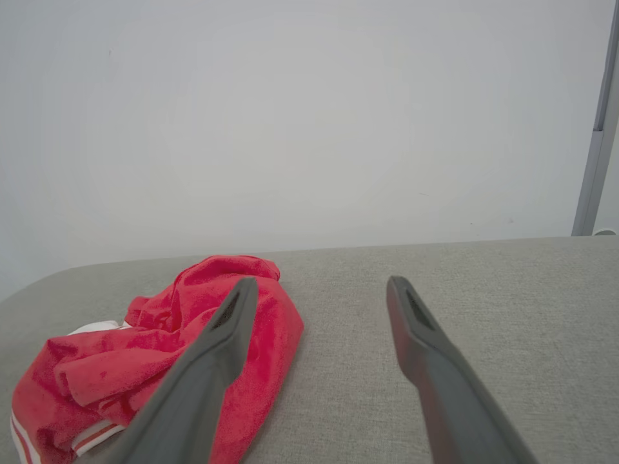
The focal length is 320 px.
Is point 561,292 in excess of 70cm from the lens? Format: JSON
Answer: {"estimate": false}
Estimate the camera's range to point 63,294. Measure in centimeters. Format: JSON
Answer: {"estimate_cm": 50.2}
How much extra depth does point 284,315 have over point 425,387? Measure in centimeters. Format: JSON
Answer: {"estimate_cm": 19.2}
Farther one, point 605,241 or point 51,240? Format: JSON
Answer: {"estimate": "point 51,240"}
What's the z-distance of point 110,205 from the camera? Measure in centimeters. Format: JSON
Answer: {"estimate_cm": 70.7}
